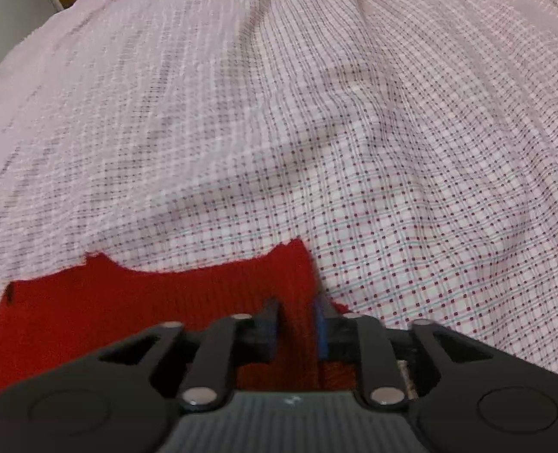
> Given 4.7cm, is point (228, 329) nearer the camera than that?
no
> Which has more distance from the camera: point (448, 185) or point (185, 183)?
The more distant is point (185, 183).
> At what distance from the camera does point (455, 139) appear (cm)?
The depth is 18.9cm.
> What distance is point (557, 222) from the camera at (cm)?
Point (557, 222) sits about 14.8cm away.
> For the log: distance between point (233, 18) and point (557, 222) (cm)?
Approximately 36.9cm.
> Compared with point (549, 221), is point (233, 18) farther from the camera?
yes
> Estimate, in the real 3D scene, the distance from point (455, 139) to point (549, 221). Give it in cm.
About 8.6cm apart.
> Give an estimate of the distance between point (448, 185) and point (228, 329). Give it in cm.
Somewhere around 15.6cm.
